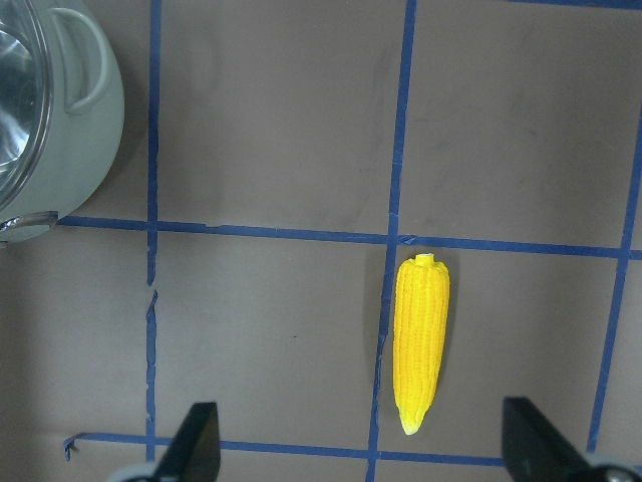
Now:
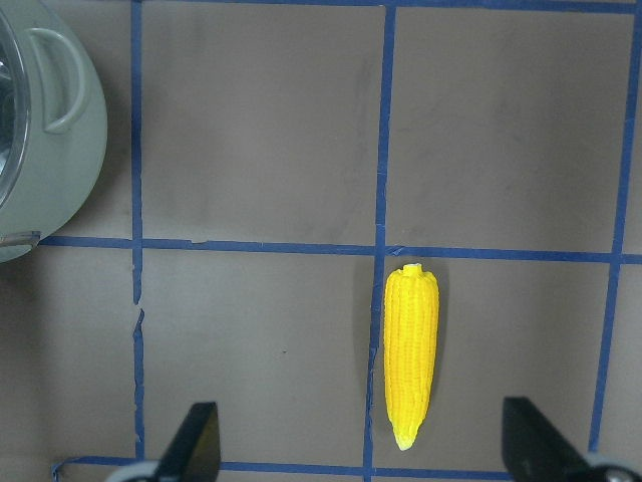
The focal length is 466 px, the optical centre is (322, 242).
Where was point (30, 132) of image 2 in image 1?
[52, 112]
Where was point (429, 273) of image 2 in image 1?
[441, 263]
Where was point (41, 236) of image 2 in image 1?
[59, 216]
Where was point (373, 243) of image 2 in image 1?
[386, 232]
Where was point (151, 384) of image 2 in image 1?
[163, 364]
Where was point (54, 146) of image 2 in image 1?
[76, 127]
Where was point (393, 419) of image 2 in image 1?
[400, 404]
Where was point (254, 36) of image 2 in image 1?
[273, 22]
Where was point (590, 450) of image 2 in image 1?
[590, 444]
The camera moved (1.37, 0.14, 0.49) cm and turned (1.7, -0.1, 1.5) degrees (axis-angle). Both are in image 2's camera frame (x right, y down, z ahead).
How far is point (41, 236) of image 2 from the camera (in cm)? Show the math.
In image 1: (59, 216)
Lens distortion: small
Corrected for the turn = (59, 216) rotated by (-1.7, 0.1, -1.5) degrees = (60, 237)
Parallax in x = 60 - 41 = 19 px
Pixels from centre = 60 - 322 = -262 px
Depth = (focal length · move right - pixels from centre · move ahead) / parallax = (466 · 1.37 - (-262) · 0.49) / 19 = (638.42 - (-128.38)) / 19 = 766.8 / 19 = 40.4 cm
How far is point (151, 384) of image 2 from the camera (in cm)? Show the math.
In image 1: (163, 364)
Lens distortion: small
Corrected for the turn = (163, 364) rotated by (-1.7, 0.1, -1.5) degrees = (166, 383)
Parallax in x = 166 - 151 = 15 px
Pixels from centre = 166 - 322 = -156 px
Depth = (focal length · move right - pixels from centre · move ahead) / parallax = (466 · 1.37 - (-156) · 0.49) / 15 = (638.42 - (-76.44)) / 15 = 714.86 / 15 = 47.7 cm
